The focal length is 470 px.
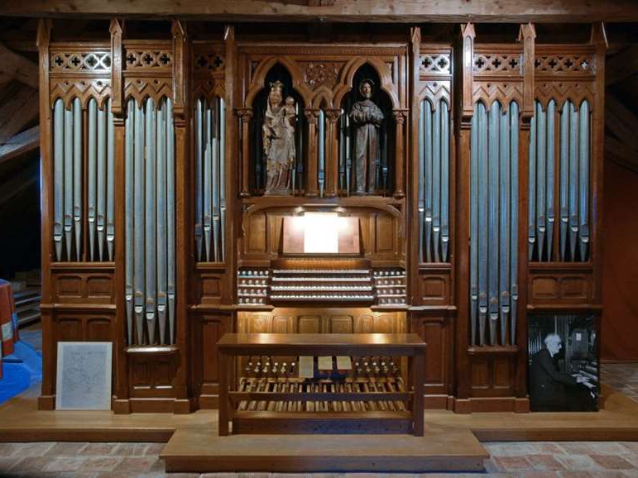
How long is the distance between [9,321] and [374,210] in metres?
3.92

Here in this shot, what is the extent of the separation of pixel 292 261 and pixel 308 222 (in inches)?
21.0

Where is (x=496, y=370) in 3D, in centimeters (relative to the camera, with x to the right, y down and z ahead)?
(205, 151, 540)

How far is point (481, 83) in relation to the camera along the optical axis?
5.28 metres

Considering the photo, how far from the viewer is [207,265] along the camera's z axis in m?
5.41

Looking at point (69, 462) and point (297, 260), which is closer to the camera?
point (69, 462)

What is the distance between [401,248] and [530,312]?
5.32 ft

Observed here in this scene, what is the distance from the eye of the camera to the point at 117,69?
5.17 metres

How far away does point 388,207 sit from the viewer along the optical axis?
5.50 meters

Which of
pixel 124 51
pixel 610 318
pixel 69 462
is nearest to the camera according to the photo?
pixel 69 462

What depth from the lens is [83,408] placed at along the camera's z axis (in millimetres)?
5290

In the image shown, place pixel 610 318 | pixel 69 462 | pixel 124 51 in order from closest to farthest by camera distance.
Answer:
pixel 69 462
pixel 124 51
pixel 610 318

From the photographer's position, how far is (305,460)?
419cm

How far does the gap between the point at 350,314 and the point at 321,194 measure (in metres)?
1.50

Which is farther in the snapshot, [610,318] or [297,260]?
[610,318]

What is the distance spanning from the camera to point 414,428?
14.9 feet

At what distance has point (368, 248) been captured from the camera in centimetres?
584

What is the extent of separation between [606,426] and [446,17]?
15.4 ft

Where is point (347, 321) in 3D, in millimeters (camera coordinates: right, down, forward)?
(354, 1008, 5723)

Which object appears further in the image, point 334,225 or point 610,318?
point 610,318

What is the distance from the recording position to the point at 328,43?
5746 millimetres

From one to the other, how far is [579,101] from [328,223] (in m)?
3.20

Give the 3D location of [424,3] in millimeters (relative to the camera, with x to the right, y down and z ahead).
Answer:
(1143, -2561, 5091)
